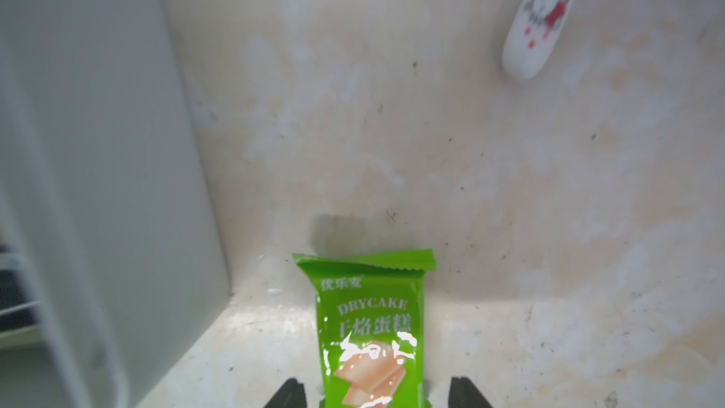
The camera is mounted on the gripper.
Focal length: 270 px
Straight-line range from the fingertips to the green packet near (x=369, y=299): 1 in.
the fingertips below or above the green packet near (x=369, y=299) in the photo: Below.
